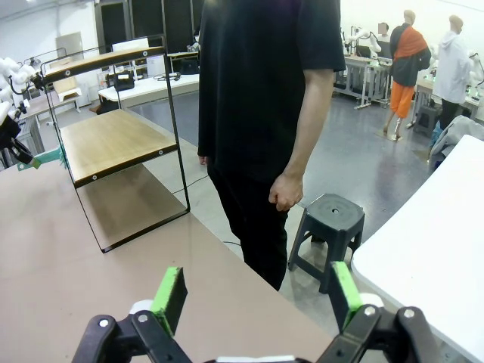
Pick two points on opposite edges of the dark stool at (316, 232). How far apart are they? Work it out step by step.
Physical size ≈ 26.5 cm
Endpoints: (301, 221), (345, 253)
Apparent size = √((345 - 301)² + (253 - 221)²) = 54 px
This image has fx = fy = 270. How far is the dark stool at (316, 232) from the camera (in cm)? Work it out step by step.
Distance = focal length · physical size / apparent size = 270 · 26.5 / 54 = 132.5 cm
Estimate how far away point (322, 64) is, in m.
0.519
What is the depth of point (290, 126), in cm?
66.8
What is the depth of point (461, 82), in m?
1.924
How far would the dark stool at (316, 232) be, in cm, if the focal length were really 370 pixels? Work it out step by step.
Distance = focal length · physical size / apparent size = 370 · 26.5 / 54 = 181.6 cm
